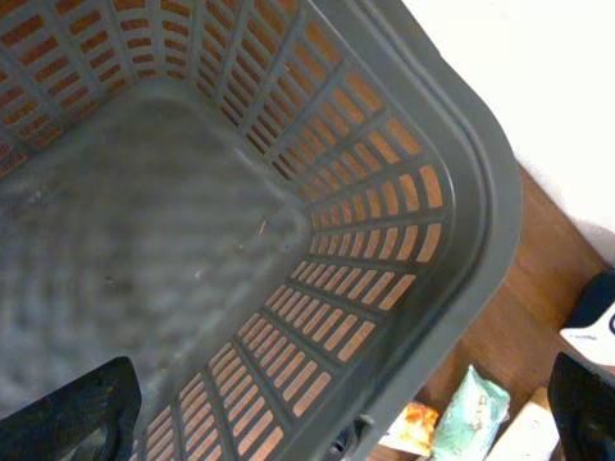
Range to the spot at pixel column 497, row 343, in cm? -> approximately 52.6 cm
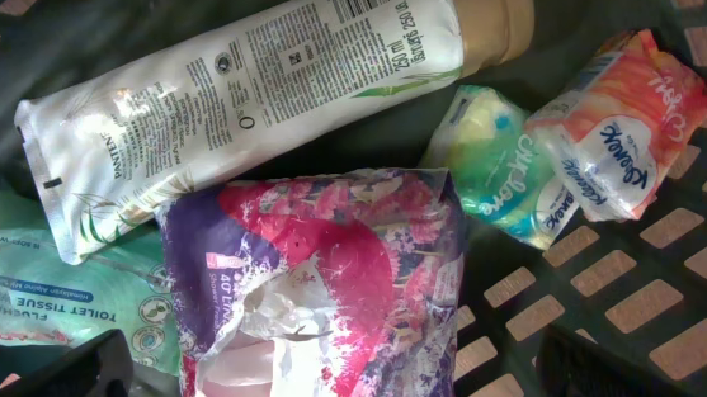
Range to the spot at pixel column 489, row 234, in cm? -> approximately 23.1 cm
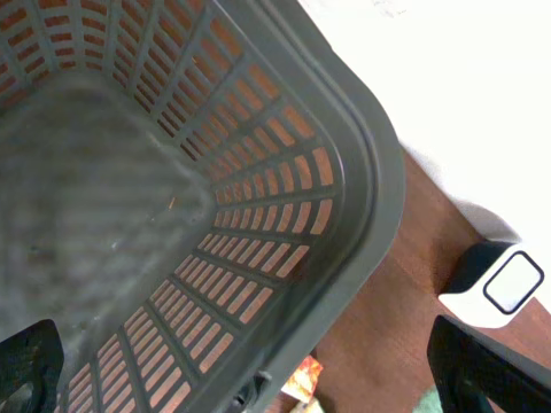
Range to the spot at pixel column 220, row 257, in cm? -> approximately 34.0 cm
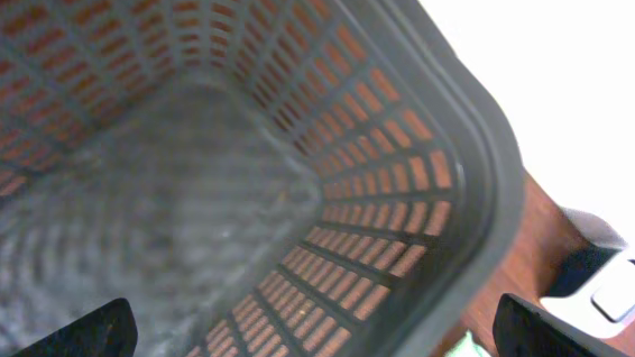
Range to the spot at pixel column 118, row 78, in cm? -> approximately 33.0 cm
